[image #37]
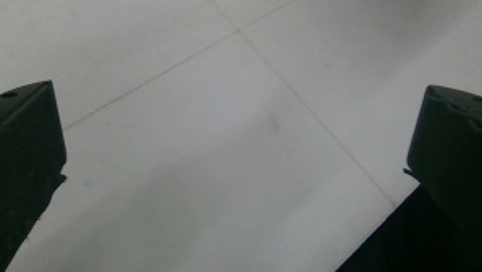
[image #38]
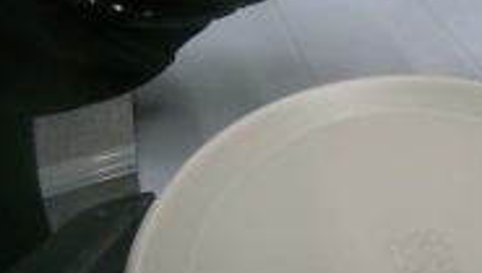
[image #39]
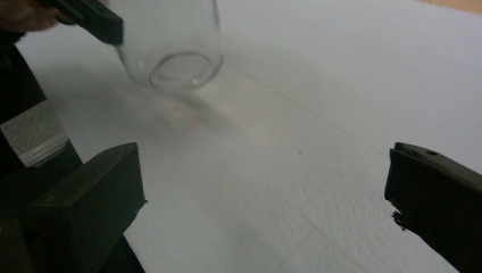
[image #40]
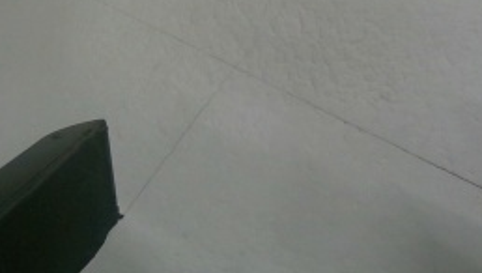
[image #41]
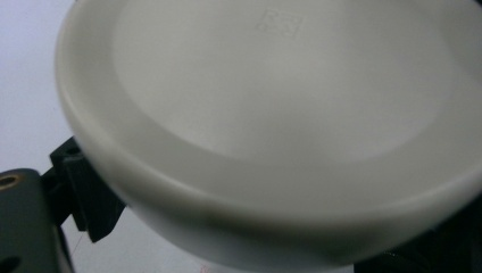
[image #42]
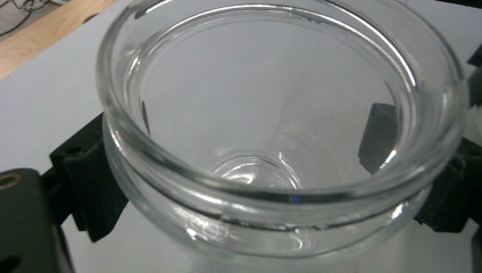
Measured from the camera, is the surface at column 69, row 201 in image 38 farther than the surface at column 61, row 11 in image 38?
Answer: yep
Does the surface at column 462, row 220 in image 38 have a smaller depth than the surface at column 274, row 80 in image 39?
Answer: yep
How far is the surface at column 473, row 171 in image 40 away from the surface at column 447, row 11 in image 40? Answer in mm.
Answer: 68 mm
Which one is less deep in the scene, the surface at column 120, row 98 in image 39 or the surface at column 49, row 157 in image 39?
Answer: the surface at column 49, row 157 in image 39
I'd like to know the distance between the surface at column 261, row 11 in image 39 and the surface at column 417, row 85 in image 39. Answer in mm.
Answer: 266 mm
